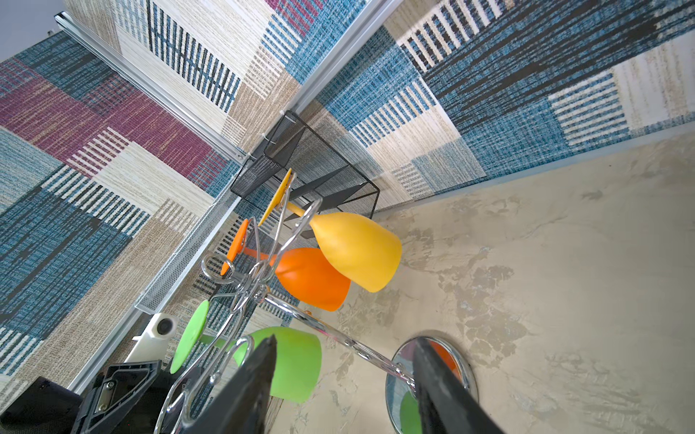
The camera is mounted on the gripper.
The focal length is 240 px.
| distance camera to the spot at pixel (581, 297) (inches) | 12.0 |
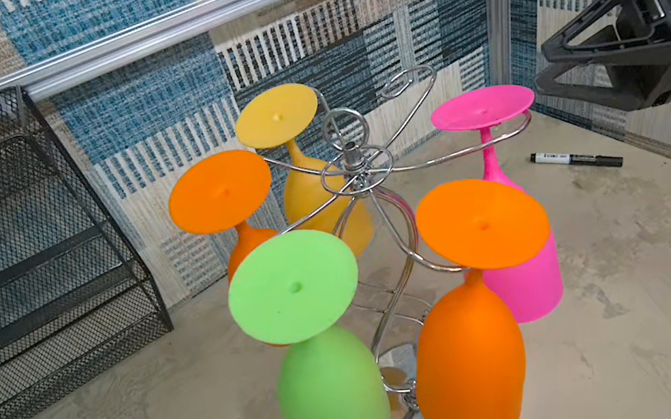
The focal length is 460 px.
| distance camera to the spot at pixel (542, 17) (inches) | 33.8 |
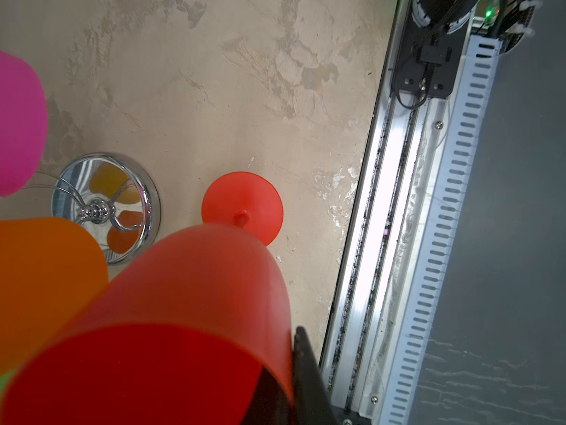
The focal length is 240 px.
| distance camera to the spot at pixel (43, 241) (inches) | 5.8 |
